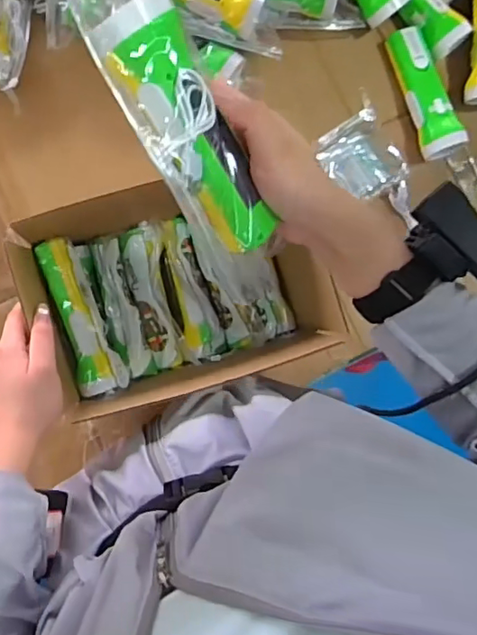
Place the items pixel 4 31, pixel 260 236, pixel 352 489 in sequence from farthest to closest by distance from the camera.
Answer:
1. pixel 4 31
2. pixel 260 236
3. pixel 352 489

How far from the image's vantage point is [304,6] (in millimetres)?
706

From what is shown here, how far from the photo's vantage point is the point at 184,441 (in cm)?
47.9

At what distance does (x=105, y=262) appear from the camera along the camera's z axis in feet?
1.975

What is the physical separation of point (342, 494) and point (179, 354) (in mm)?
370

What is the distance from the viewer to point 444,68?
0.761 meters

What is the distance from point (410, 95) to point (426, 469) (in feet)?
1.895

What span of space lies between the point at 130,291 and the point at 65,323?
0.323ft

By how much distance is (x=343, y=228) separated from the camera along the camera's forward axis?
38.3 cm

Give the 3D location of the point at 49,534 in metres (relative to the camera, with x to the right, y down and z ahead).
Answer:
(-0.162, 0.185, 0.454)

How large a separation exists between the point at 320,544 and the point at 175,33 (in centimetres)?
29.2

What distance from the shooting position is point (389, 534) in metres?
0.269

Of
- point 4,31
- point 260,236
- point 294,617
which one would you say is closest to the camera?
point 294,617

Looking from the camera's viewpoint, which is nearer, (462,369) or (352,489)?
(352,489)

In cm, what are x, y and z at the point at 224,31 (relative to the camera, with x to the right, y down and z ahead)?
(-2.1, -35.5, 67.5)

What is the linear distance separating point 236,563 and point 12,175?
0.572 m

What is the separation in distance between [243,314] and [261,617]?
16.37 inches

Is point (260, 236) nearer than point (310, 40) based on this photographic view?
Yes

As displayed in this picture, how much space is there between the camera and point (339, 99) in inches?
29.25

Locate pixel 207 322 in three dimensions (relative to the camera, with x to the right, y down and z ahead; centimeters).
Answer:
(-3.9, 0.6, 63.6)

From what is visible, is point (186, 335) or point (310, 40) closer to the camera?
point (186, 335)

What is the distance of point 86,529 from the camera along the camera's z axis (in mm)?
467

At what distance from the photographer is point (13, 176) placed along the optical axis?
2.209 feet
